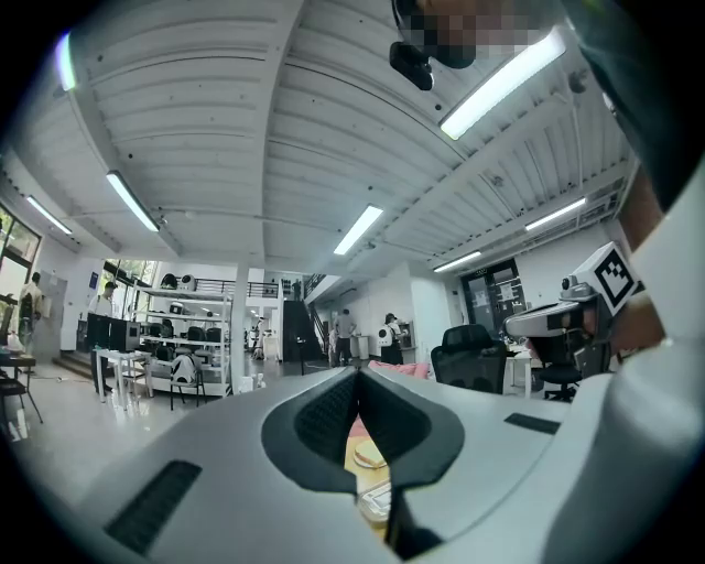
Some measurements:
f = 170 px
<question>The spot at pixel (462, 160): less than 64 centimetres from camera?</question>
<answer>No.</answer>
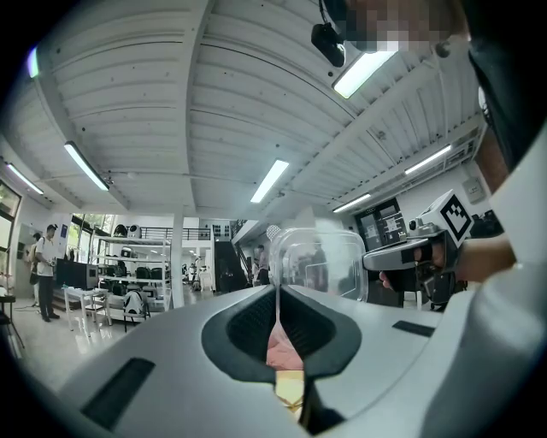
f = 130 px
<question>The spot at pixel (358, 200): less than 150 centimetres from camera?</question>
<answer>No.</answer>
